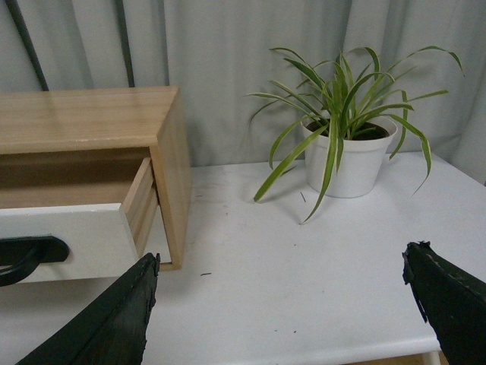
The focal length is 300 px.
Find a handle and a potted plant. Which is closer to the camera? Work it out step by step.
Handle: pixel (23, 252), depth ~ 25.7 cm
Potted plant: pixel (345, 119), depth ~ 56.7 cm
Depths: 25.7 < 56.7
Closer to the camera: handle
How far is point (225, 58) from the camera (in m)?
0.608
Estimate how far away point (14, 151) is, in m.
0.336
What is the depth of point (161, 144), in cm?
36.4
